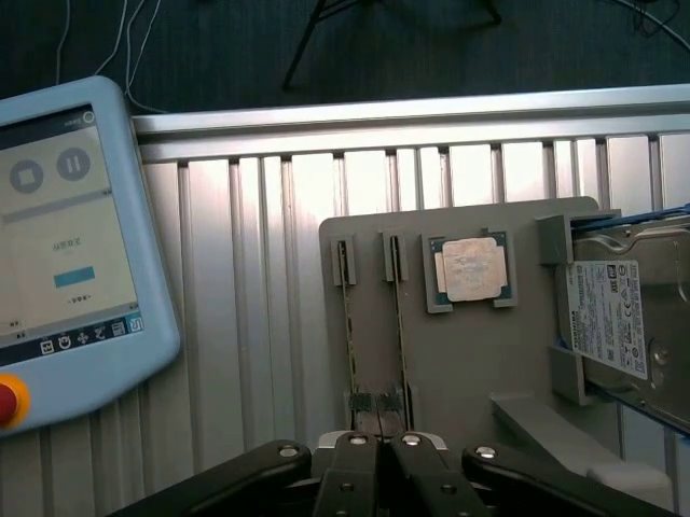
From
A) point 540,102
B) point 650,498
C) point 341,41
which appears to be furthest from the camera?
point 341,41

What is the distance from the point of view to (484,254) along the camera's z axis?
29.8 cm

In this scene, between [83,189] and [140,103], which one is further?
[140,103]

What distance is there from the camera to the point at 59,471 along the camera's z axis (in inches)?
12.72

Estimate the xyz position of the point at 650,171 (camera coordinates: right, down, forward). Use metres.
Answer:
(0.234, -0.070, 0.320)

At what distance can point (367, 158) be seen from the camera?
323mm

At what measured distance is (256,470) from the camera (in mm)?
90

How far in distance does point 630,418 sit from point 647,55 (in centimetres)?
123.4

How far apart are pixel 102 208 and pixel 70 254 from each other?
0.040 metres

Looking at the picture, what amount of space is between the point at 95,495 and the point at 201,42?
1.170m

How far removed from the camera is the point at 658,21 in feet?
3.745

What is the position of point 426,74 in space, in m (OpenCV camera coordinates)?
(0.222, -0.510, 1.138)

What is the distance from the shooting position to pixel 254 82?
1149 millimetres

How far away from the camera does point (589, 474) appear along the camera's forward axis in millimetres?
186

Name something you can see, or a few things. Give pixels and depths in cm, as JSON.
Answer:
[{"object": "grey holder", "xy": [474, 366], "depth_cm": 31.1}, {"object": "ram sticks", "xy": [400, 323], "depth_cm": 29.2}, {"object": "square chip", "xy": [471, 269], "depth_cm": 29.8}, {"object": "worktop", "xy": [248, 269], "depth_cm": 32.3}]

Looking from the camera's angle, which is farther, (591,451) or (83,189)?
(83,189)

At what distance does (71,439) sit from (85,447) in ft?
0.041

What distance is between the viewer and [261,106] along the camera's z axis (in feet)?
3.759
